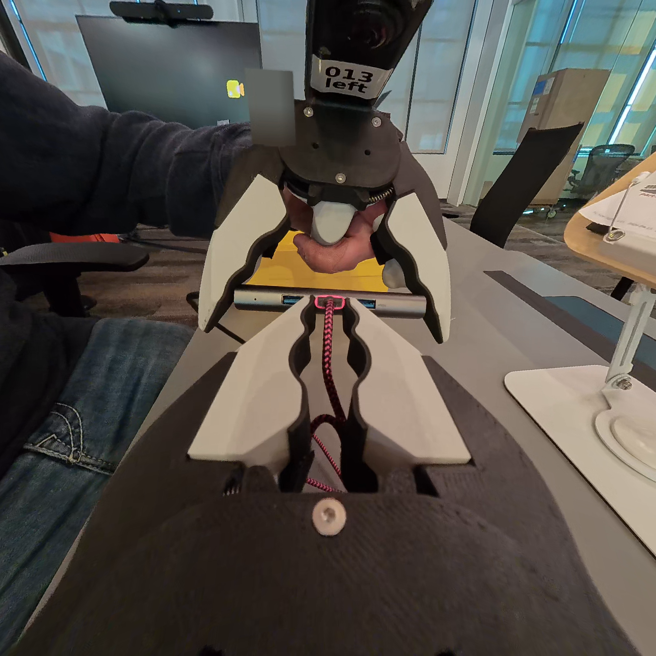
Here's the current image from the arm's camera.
* **pixel <483, 150> depth estimate (m):** 4.39
* **pixel <85, 39>/pixel <431, 54> closer to camera:** pixel <85, 39>
* **nearest to cam (pixel <352, 169>|pixel <118, 220>):** pixel <352, 169>
* **depth reading for pixel <388, 264> (m):** 0.19
* **true distance pixel <483, 150> to pixel <118, 220> (m):** 5.60
